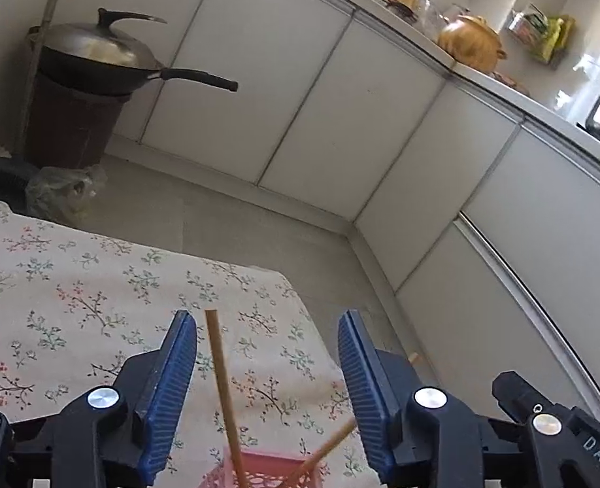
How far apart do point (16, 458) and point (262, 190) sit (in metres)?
1.295

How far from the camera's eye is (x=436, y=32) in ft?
4.430

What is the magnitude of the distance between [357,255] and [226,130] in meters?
0.650

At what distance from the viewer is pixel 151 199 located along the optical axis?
3.595 ft

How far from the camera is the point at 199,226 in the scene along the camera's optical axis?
3.670ft

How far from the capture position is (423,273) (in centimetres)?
112.3

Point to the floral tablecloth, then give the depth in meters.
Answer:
(8, 318), 0.315 meters

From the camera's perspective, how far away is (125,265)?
1.499 ft

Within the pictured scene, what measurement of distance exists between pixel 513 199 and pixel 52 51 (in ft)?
3.597

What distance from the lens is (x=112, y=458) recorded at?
64 mm

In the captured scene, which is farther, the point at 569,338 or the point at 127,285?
the point at 569,338

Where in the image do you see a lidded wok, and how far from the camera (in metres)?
(114,54), 0.709 metres

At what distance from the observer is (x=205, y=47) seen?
3.237 feet

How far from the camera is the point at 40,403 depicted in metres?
0.280

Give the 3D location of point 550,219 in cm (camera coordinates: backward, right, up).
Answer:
(-79.7, 57.6, 4.8)

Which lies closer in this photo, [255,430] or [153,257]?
[255,430]

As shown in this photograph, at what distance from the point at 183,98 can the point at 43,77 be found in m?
0.439

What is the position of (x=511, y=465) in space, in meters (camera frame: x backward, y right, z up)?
(-0.070, 0.047, -0.049)

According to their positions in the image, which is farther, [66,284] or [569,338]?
[569,338]
